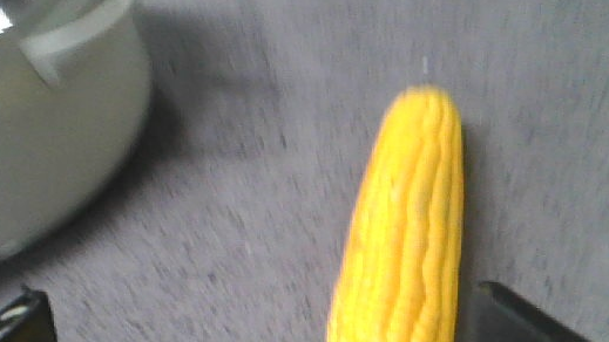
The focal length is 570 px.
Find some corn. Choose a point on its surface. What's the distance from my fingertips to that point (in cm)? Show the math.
Where the fingertips would meet: pixel (262, 326), depth ≈ 11.7 cm
Corn: pixel (391, 323), depth ≈ 21.7 cm
Ahead = object depth - fingertip depth = 21.7 - 11.7 = 10.0 cm
Right of the fingertips ≈ 4.9 cm
Down from the fingertips ≈ 2.6 cm
Total distance = sqrt(ahead^2 + right^2 + down^2) = sqrt(10.0^2 + 4.9^2 + 2.6^2) = 11.4 cm
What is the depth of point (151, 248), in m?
0.32
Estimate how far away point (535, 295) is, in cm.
25.8
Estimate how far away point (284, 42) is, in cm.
41.2
